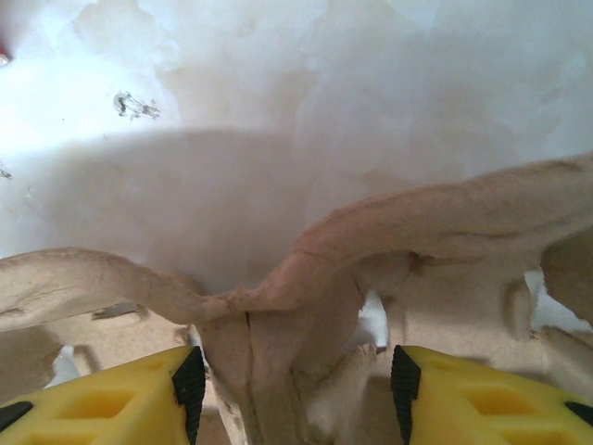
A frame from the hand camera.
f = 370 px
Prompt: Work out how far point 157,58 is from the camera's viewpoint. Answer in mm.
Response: 104

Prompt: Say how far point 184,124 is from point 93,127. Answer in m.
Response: 0.029

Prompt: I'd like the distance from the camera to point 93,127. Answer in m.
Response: 0.110

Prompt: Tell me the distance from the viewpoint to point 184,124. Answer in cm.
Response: 10.8

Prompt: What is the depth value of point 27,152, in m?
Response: 0.114

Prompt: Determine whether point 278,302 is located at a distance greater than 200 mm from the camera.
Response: No

